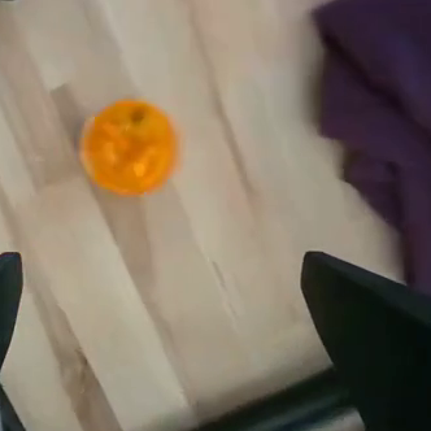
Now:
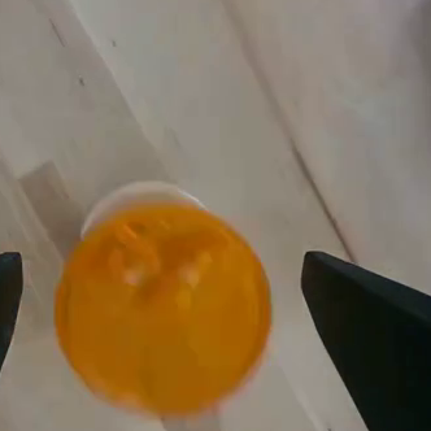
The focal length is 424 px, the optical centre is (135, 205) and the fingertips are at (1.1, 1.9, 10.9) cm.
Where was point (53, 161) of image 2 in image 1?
[71, 83]
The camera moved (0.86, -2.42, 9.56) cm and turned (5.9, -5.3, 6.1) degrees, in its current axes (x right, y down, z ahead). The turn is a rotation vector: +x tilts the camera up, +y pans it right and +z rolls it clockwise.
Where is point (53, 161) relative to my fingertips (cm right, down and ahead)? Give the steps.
In image 1: (71, 83)
Lens distortion: small
Corrected for the turn = (71, 83) rotated by (-5.9, 5.3, -6.1) degrees = (102, 135)
Shift in x = 102 − 53 = 49 px
Pixels from centre = 102 − 135 = -33 px
Depth = (focal length × move right − pixels from centre × move ahead) / shift = (424 × 0.86 − (-33) × 9.56) / 49 = (364.64 − (-315.48)) / 49 = 680.12 / 49 = 13.9 cm
Right of the camera = (x − centre x) × depth / focal length = (53 − 135) × 13.9 / 424 = -2.7 cm
Down from the camera = (y − centre y) × depth / focal length = (161 − 205) × 13.9 / 424 = -1.4 cm
From the fingertips = (right, down, depth) − fingertips = (-2.7, -1.4, 13.9) − (1.1, 1.9, 10.9) = (-3.8, -3.3, 3.0) cm
Between the fingers? no
